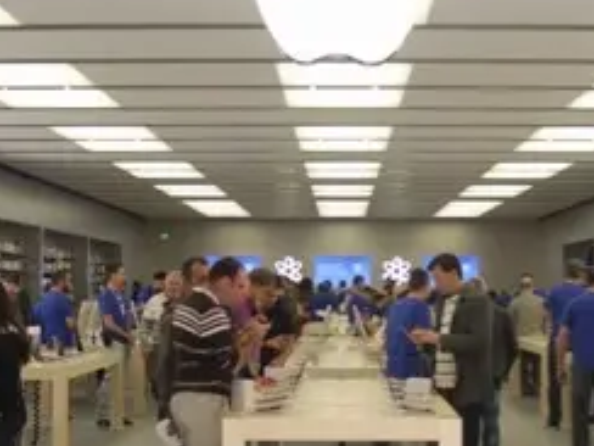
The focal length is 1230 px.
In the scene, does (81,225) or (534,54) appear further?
(81,225)

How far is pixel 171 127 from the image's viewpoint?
1348 cm

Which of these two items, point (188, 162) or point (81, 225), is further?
point (81, 225)

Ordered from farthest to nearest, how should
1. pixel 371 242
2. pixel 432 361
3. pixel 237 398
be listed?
pixel 371 242, pixel 432 361, pixel 237 398

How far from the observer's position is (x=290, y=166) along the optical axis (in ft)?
56.9

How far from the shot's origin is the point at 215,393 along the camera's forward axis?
6.25m

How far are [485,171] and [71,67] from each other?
928 centimetres

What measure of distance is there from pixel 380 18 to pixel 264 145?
10.2 meters

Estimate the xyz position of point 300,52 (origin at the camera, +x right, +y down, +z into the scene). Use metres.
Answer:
(0.02, -0.63, 4.60)

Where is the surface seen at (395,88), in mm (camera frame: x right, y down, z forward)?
(871, -1178, 10862)

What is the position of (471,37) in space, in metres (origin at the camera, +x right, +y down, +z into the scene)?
(1.25, -1.32, 8.83)

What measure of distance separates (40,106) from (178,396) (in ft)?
21.6

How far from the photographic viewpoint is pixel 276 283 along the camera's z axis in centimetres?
1020

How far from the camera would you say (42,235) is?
21320 millimetres

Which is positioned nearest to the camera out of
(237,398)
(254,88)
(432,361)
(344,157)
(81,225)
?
(237,398)

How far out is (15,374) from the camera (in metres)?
6.81

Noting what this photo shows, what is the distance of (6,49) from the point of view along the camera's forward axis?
936 centimetres

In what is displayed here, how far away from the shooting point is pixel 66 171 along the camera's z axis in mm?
18914

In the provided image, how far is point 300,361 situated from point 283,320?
0.79 meters

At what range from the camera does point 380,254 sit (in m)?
29.7

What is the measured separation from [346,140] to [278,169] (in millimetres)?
3237

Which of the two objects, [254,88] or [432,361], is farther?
[254,88]

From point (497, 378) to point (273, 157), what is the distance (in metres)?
8.25
